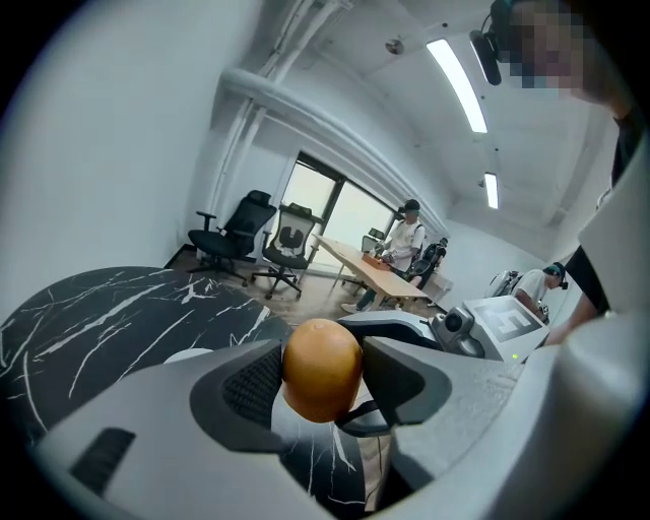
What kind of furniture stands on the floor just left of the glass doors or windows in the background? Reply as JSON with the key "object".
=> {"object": "office chairs"}
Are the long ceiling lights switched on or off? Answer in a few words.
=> Switched on
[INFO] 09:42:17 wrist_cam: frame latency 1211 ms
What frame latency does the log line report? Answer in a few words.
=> 1211 ms
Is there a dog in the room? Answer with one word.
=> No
How far back from the lens is the surface at (268, 165)? A rough figure will do.
=> 1.7 meters
What depth does the camera see the surface at (358, 167) at? A rough figure will do.
=> 2.2 meters
The surface at (427, 303) or the surface at (375, 233): which one is nearer the camera?
=> the surface at (375, 233)
Need to know the nearer one: the smooth orange round fruit at (322, 368) or the surface at (266, 288).
=> the smooth orange round fruit at (322, 368)
